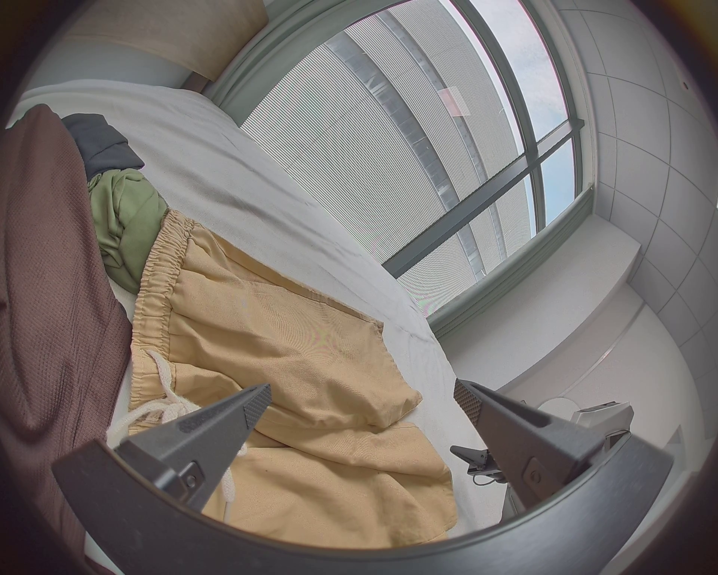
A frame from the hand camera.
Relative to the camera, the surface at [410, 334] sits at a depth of 75.2 cm.
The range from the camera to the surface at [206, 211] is 23.5 cm.
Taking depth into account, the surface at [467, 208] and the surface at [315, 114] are 113.6 cm apart.
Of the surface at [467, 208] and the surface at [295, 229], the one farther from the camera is the surface at [467, 208].
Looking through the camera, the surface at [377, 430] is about 21.0 cm away.
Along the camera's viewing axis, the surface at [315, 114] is 77.3 cm out.
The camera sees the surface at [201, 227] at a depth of 16.9 cm.
